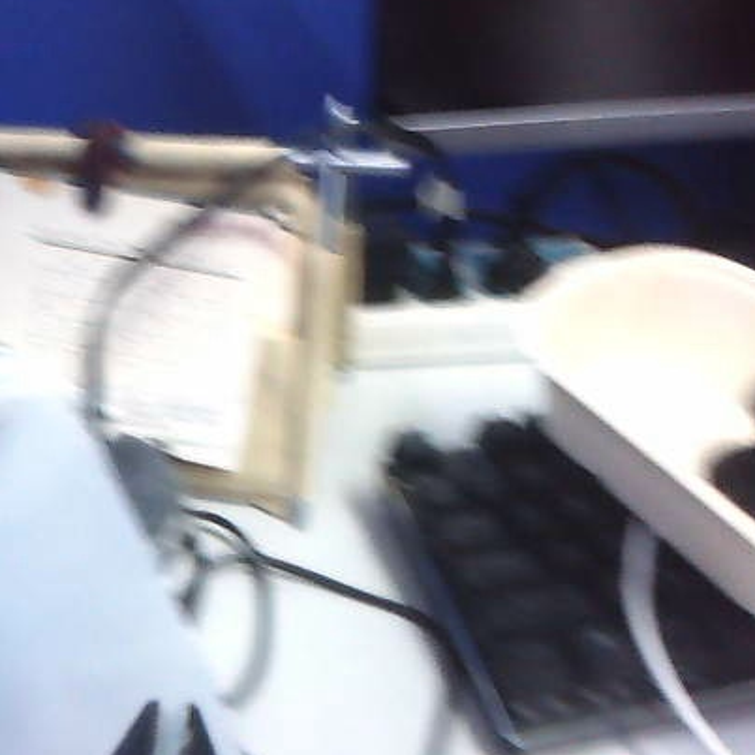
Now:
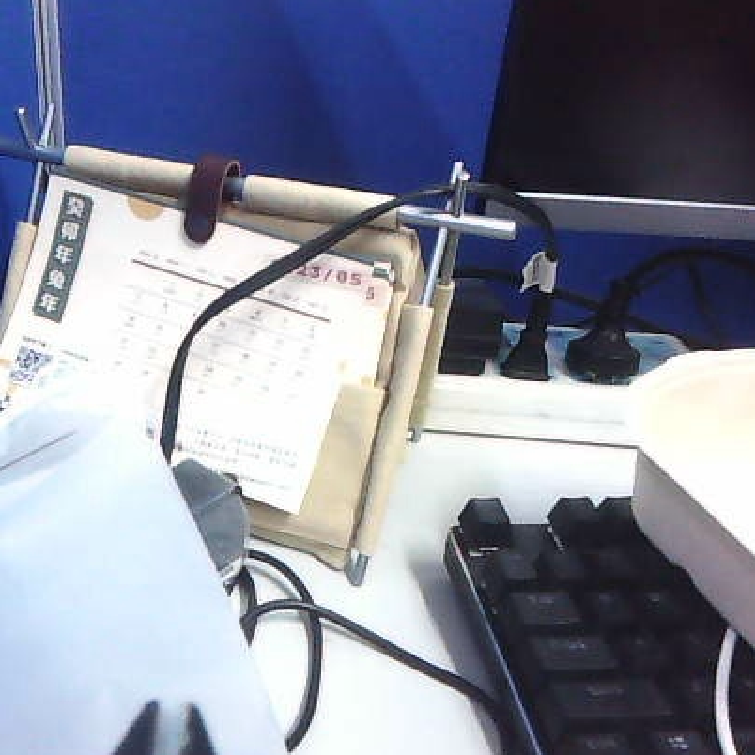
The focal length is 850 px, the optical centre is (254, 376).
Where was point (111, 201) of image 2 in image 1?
[7, 184]
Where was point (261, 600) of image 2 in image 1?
[209, 557]
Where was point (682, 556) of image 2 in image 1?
[591, 463]
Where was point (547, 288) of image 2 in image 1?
[456, 214]
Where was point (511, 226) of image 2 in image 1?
[403, 162]
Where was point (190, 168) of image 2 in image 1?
[83, 142]
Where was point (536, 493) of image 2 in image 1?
[461, 416]
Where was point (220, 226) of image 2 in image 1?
[120, 196]
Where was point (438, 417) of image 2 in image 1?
[363, 353]
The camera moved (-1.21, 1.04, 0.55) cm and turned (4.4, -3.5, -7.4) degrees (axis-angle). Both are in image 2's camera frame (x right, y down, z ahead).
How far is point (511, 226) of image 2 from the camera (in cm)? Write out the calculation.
Same point in image 1: (403, 162)
Lens distortion: small
Without the rotation = (403, 162) rotated by (-4.4, 3.5, 7.4) degrees = (477, 252)
Parallax in x = 477 - 511 = -34 px
Pixels from centre = 477 - 254 = 223 px
Depth = (focal length × move right - pixels from centre × move ahead) / parallax = (850 × (-1.21) - 223 × 0.55) / (-34) = (-1028.5 - 122.65) / (-34) = -1151.15 / (-34) = 33.9 cm
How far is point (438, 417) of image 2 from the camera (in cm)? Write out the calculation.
Same point in image 1: (363, 353)
Lens distortion: small
Without the rotation = (363, 353) rotated by (-4.4, 3.5, 7.4) degrees = (414, 436)
Parallax in x = 414 - 438 = -24 px
Pixels from centre = 414 - 254 = 160 px
Depth = (focal length × move right - pixels from centre × move ahead) / parallax = (850 × (-1.21) - 160 × 0.55) / (-24) = (-1028.5 - 88) / (-24) = -1116.5 / (-24) = 46.5 cm
